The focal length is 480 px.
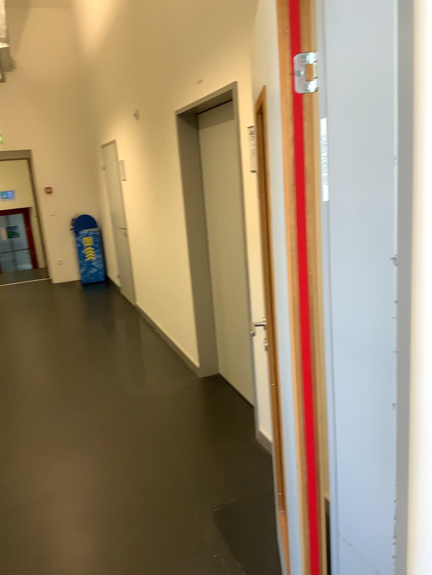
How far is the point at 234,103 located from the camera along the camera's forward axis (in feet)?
8.27

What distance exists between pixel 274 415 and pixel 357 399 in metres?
0.93

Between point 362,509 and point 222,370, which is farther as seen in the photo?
point 222,370

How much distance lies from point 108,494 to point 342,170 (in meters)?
2.28

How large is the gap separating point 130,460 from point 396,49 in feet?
8.60

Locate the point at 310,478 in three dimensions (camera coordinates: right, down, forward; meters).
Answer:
(0.20, 0.42, 1.01)

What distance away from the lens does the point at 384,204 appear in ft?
2.18

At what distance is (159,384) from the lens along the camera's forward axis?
3.76 m

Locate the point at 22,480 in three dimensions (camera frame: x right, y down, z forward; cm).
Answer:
(-106, 110, 265)

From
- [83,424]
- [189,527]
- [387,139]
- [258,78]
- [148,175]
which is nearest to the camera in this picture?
[387,139]

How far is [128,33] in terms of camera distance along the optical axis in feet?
14.2

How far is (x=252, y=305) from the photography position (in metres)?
2.65

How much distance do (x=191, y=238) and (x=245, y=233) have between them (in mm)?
1026

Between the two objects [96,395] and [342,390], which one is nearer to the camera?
[342,390]

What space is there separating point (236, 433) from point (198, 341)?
3.34ft

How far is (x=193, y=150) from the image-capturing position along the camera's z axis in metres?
3.45

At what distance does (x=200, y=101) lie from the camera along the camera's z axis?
2.88 meters

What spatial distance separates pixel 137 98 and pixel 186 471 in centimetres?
318

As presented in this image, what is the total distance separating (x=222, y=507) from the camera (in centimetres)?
231

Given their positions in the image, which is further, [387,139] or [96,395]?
[96,395]

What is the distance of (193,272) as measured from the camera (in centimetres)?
367

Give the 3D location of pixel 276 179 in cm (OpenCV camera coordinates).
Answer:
(12, -21, 97)

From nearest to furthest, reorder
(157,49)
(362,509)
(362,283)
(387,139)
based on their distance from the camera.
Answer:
(387,139) < (362,283) < (362,509) < (157,49)
